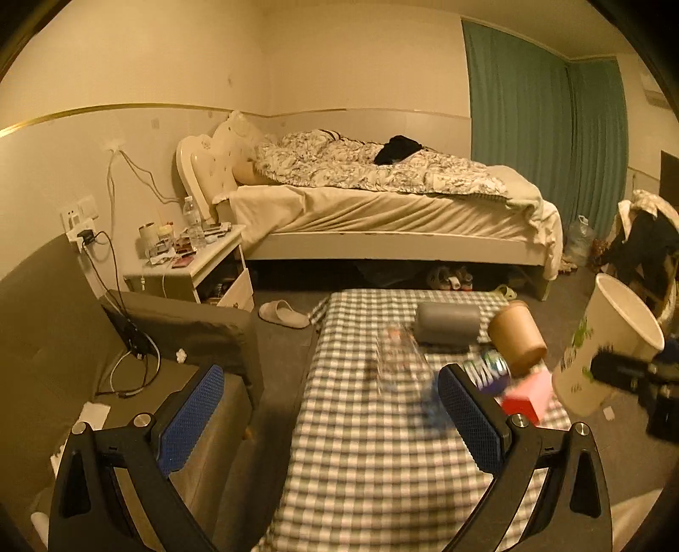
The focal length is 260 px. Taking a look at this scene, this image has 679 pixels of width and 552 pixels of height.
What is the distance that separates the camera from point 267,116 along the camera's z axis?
2.212 m

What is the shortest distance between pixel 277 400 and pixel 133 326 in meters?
0.569

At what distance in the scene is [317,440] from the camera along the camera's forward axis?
281 millimetres

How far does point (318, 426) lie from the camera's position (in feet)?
0.975

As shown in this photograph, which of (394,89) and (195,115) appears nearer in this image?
(195,115)

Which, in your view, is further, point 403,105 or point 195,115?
point 403,105

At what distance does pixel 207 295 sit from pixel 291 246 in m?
0.483

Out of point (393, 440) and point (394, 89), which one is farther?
point (394, 89)

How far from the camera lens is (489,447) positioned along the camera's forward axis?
0.062m

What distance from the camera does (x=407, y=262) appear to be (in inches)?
61.00

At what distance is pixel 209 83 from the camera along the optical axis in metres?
1.183

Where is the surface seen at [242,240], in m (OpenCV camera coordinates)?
(-0.444, -0.258, 1.271)

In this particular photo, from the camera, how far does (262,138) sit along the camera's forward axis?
6.272 ft

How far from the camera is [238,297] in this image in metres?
1.218

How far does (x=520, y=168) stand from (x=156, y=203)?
11.153ft

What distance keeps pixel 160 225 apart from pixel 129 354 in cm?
68.6

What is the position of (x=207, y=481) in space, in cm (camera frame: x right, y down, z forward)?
(-25.8, 40.3, 39.8)

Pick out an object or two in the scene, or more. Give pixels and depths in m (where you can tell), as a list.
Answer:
- clear glass cup (395, 361)
- blue drink bottle (488, 370): 0.270 m
- grey sofa (191, 331): 0.625 m
- brown paper cup (516, 338): 0.310 m
- grey roll (446, 325): 0.366 m
